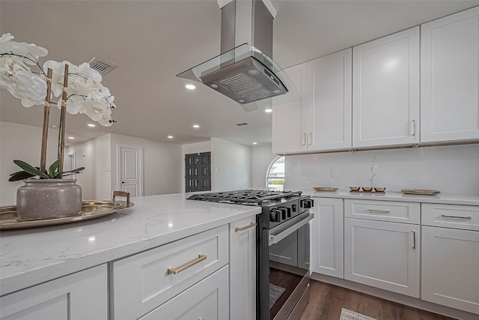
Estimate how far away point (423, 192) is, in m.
1.818
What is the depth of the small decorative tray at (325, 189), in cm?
231.2
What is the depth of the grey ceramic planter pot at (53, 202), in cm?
70.5
